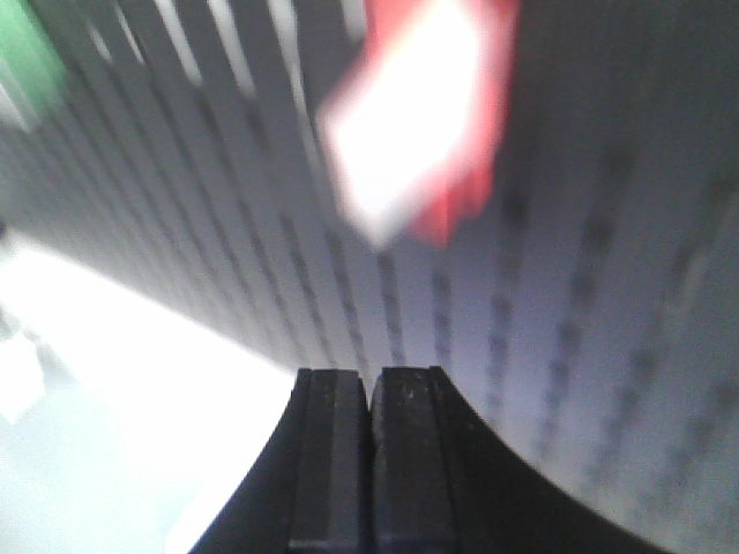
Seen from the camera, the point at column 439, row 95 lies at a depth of 12.3 centimeters.
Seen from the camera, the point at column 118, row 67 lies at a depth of 17.0 centimeters.
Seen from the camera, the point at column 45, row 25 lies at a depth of 17.2 centimeters.
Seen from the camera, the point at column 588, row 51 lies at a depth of 11.5 centimeters.
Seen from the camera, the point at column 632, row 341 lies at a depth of 14.2 centimeters.
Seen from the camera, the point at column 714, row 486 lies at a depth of 16.5 centimeters.
